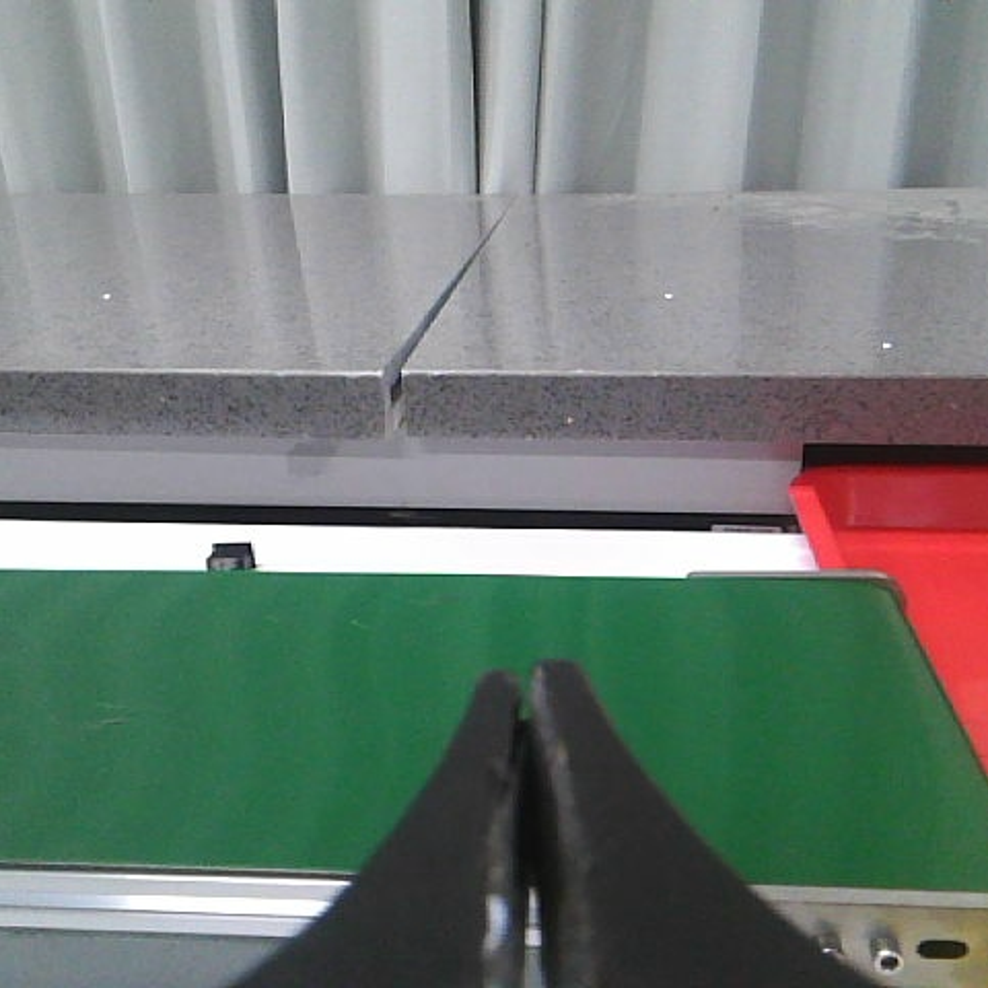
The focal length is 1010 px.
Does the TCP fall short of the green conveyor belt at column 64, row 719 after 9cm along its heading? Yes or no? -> Yes.
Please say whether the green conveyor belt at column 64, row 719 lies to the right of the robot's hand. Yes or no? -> No.
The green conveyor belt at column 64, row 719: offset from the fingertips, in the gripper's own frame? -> Left by 14.5cm, then down by 11.2cm, then forward by 16.9cm.
